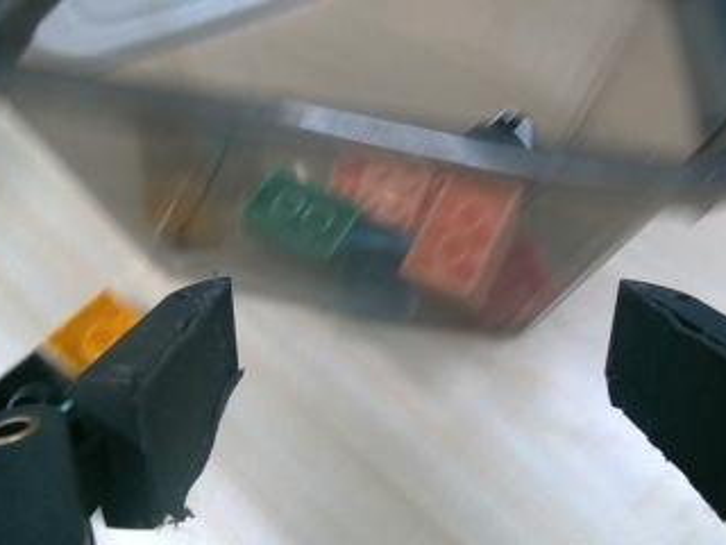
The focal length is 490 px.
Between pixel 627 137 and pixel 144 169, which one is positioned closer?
pixel 144 169

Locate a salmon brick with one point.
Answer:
(454,232)

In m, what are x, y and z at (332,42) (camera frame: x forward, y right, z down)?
(0.343, -0.021, -0.160)

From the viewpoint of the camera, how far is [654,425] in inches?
3.19

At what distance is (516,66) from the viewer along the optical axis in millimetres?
333

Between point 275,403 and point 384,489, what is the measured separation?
5.7cm

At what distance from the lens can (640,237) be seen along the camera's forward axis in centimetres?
26.1

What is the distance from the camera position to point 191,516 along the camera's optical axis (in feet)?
0.617

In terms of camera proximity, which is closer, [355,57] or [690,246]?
[690,246]

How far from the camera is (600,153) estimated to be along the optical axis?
0.110 m

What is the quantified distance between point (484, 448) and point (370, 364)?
0.195 feet

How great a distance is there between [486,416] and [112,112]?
0.578 ft

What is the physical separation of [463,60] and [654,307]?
0.298 metres

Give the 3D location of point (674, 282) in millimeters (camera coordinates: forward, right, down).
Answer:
(246, 160, 5)

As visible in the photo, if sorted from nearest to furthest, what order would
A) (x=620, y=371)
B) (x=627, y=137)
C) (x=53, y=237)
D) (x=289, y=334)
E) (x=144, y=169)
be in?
(x=620, y=371)
(x=144, y=169)
(x=627, y=137)
(x=289, y=334)
(x=53, y=237)

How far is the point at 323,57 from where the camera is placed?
33.3 cm

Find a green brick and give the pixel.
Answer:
(302,212)

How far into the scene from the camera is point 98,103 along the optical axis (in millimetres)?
117

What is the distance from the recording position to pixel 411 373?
0.719 feet
